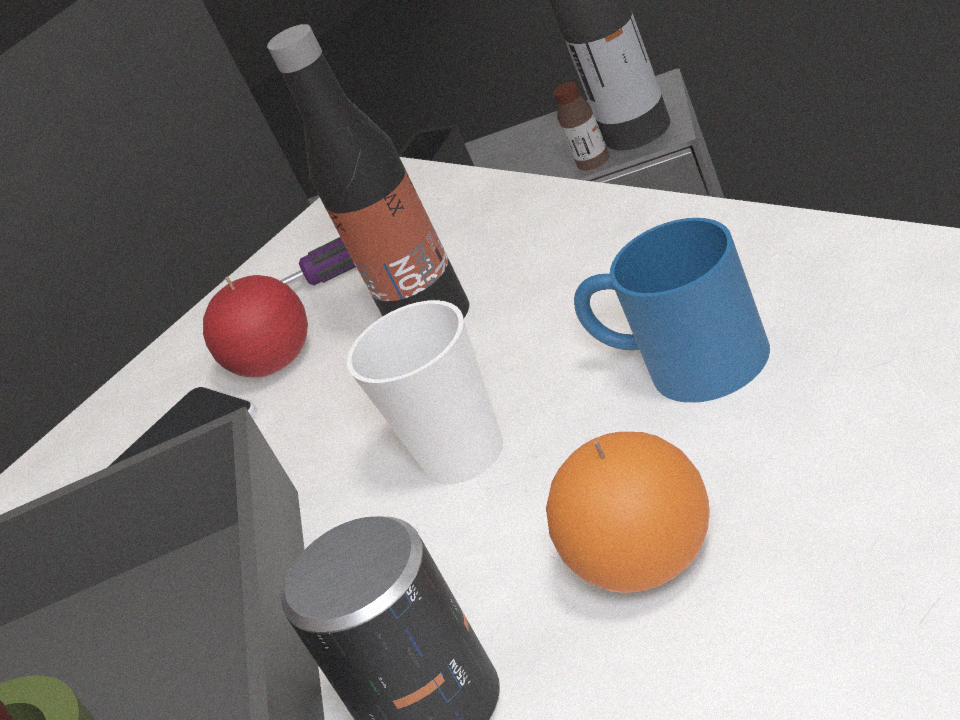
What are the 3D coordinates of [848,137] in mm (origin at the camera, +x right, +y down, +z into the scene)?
(614, -371, 2537)

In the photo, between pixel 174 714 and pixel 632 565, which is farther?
pixel 174 714

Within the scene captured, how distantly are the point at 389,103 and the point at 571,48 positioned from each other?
1.55 m

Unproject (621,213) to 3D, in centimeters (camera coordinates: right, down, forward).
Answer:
(10.2, -10.6, 109.8)

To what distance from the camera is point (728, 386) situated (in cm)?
89.1

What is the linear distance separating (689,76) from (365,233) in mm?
2020

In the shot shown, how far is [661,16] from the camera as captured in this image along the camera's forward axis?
3173 millimetres

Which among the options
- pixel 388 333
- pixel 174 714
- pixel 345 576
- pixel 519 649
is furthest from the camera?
pixel 388 333

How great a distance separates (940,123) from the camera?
8.086 feet

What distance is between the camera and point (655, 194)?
1.10 m

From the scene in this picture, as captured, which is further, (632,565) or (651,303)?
(651,303)

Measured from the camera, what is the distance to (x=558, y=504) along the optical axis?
0.77 m

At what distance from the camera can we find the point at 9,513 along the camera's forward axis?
0.95 metres

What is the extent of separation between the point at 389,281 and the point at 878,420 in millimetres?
356

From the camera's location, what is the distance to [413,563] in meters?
0.71

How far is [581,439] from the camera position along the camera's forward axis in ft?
3.00

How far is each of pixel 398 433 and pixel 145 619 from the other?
19.6cm

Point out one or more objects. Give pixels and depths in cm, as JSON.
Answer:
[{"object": "can", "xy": [388, 626], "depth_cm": 70.4}, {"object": "mug", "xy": [687, 322], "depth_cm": 86.4}]
